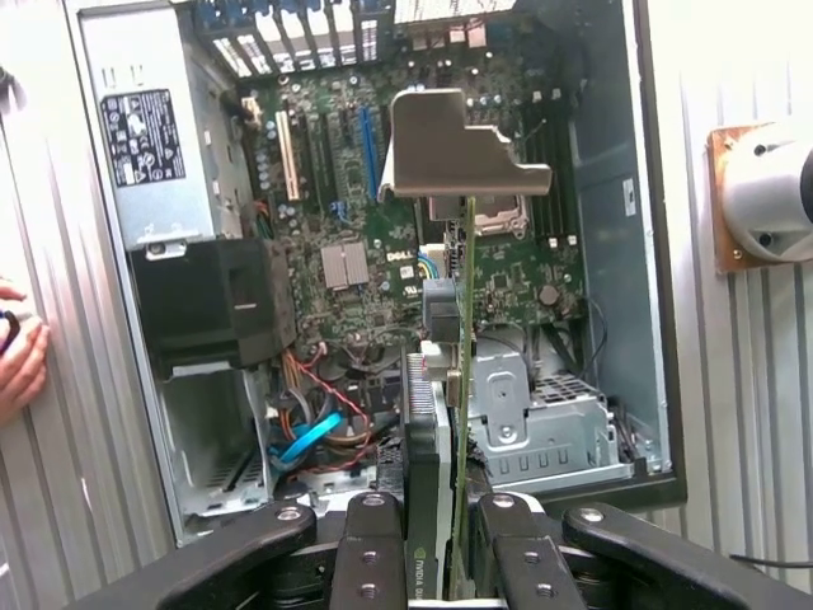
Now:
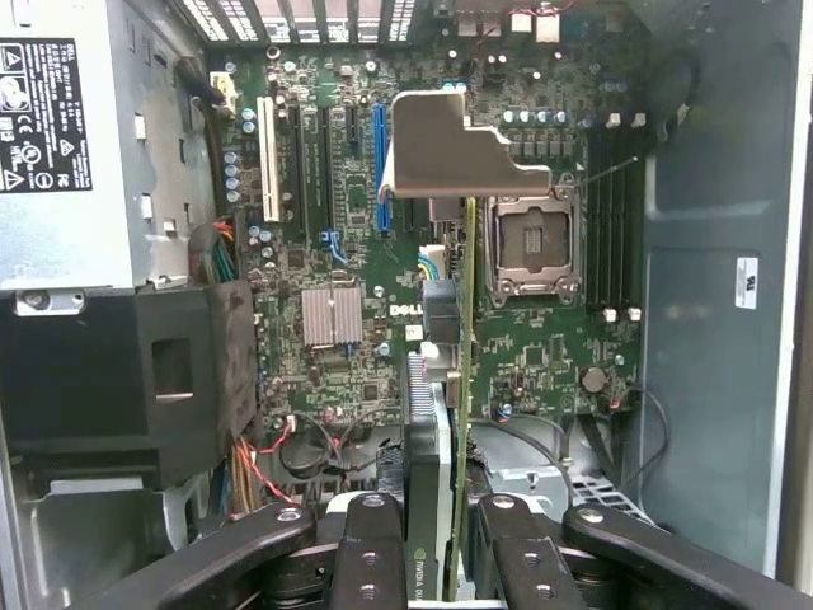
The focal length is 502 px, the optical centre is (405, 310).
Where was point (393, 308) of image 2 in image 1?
[389, 255]
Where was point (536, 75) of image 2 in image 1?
[475, 71]
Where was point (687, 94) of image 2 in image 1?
[583, 71]
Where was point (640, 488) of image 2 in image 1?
[596, 377]
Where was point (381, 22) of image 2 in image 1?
[356, 48]
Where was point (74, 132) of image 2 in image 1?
[172, 143]
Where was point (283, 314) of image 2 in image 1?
[309, 267]
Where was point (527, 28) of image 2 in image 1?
[462, 38]
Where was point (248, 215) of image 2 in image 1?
[277, 197]
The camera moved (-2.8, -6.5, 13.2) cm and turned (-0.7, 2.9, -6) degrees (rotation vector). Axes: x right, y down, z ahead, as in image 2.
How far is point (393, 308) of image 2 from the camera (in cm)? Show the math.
In image 1: (389, 255)
Lens distortion: small
Without the rotation = (389, 255) rotated by (0.7, -2.9, 6) degrees = (370, 246)
Shift in y = 246 - 308 = -62 px
Pixels from centre = 246 - 310 = -64 px
Depth = (focal length × move down - pixels from centre × move ahead) / shift = (502 × (-6.5) - (-64) × 13.2) / (-62) = (-3263 - (-844.8)) / (-62) = -2418.2 / (-62) = 39.0 cm
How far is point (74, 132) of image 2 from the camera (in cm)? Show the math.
In image 1: (172, 143)
Lens distortion: small
Without the rotation = (172, 143) rotated by (0.7, -2.9, 6) degrees = (159, 106)
Shift in x = 159 - 74 = 85 px
Pixels from centre = 159 - 405 = -246 px
Depth = (focal length × move right - pixels from centre × move ahead) / shift = (502 × (-2.8) - (-246) × 13.2) / 85 = (-1405.6 - (-3247.2)) / 85 = 1841.6 / 85 = 21.7 cm
